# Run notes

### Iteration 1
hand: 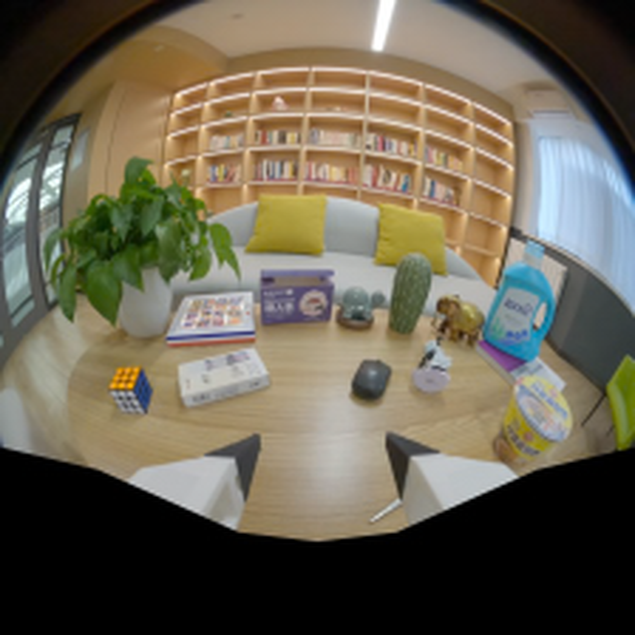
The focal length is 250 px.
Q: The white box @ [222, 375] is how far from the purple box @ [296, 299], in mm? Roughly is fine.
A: 242 millimetres
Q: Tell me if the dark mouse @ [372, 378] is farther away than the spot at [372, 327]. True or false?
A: False

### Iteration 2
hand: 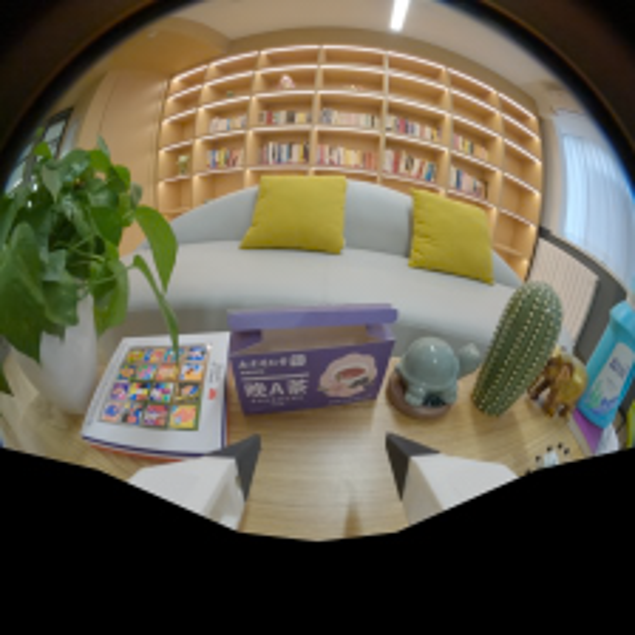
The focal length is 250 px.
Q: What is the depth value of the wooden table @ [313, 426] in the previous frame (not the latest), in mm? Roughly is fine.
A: 326 millimetres
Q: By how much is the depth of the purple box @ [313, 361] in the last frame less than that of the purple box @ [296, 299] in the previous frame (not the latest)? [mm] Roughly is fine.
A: 306 millimetres
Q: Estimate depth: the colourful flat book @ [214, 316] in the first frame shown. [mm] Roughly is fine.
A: 520 millimetres
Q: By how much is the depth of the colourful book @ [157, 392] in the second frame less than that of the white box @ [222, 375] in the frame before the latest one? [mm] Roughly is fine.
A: 129 millimetres
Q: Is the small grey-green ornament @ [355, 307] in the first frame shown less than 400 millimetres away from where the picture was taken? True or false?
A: False
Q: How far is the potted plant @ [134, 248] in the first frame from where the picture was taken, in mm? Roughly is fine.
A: 319 millimetres
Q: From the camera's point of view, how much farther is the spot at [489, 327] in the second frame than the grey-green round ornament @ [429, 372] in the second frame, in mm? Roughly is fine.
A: 358 millimetres
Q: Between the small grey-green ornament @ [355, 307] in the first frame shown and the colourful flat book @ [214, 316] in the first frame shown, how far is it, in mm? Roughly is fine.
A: 317 millimetres
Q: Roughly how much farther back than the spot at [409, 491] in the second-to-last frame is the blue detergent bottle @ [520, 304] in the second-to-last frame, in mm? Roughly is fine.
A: 321 millimetres
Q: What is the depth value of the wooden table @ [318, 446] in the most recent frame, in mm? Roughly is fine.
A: 230 millimetres
